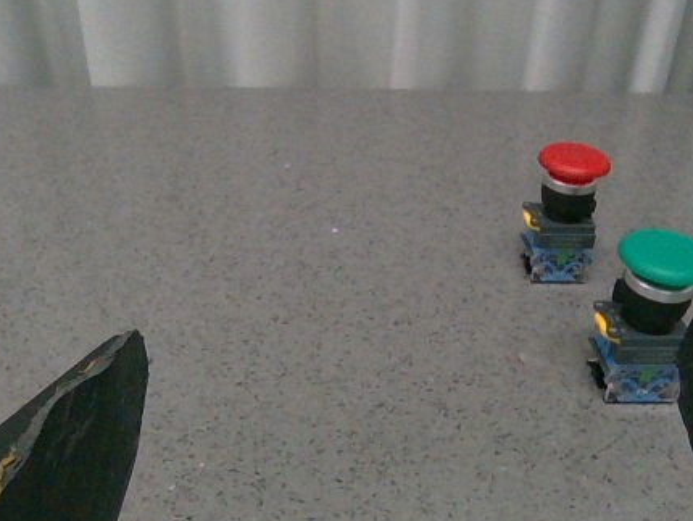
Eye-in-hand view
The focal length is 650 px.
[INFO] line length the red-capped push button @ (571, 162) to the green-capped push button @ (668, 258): 92 millimetres
